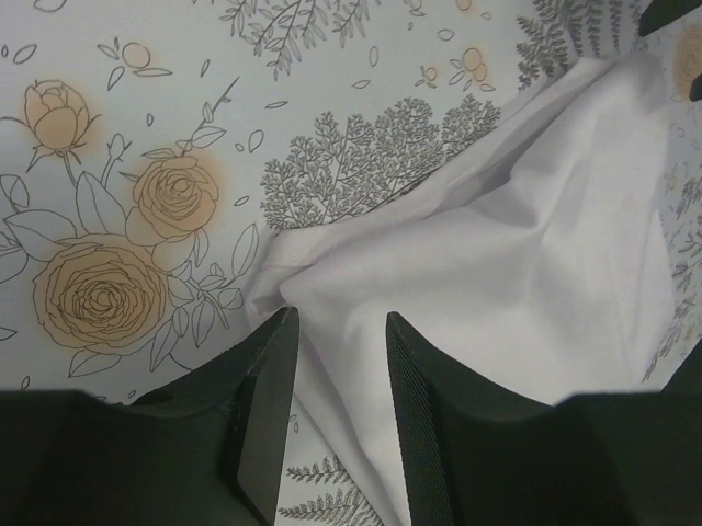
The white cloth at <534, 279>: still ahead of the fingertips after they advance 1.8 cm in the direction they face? Yes
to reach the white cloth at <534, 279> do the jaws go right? Yes
